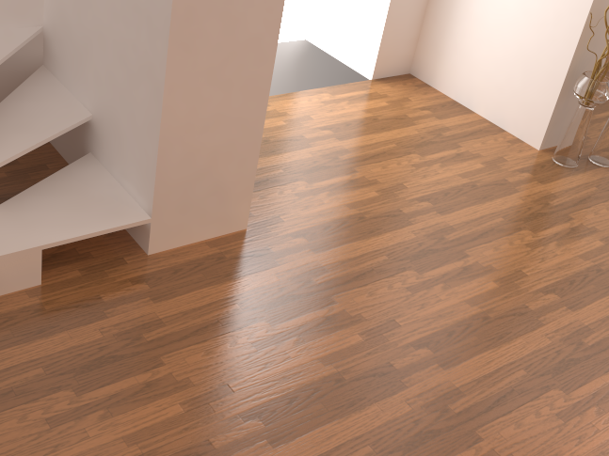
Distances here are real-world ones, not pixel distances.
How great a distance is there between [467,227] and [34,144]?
2.06 m

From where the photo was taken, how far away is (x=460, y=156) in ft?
15.5

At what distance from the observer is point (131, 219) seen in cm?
332

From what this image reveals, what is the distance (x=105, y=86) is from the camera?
343 cm

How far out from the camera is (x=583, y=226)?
14.1 feet

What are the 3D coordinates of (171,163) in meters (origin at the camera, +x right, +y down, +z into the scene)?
(-0.52, -0.26, 3.26)

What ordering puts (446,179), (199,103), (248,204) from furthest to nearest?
(446,179) > (248,204) > (199,103)

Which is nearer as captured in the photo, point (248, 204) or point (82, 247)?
point (82, 247)

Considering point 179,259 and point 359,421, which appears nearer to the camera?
point 359,421

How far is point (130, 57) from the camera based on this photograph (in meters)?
3.20

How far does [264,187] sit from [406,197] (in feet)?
2.37

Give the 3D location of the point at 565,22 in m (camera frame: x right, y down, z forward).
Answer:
(1.44, -1.14, 4.63)

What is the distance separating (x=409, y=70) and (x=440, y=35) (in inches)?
14.6

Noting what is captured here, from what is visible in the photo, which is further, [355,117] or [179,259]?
[355,117]

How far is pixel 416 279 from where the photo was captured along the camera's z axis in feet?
12.0

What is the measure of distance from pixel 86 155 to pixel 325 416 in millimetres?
1619

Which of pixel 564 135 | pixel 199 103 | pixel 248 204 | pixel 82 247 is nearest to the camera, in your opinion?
pixel 199 103

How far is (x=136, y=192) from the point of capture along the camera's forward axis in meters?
3.42

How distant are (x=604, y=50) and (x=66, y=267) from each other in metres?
3.06

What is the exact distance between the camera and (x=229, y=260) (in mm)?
3522

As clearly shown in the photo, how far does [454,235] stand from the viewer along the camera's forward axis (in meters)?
4.01

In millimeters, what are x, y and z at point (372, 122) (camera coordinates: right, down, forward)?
(397, -620, 4894)

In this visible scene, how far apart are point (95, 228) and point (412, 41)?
9.80ft
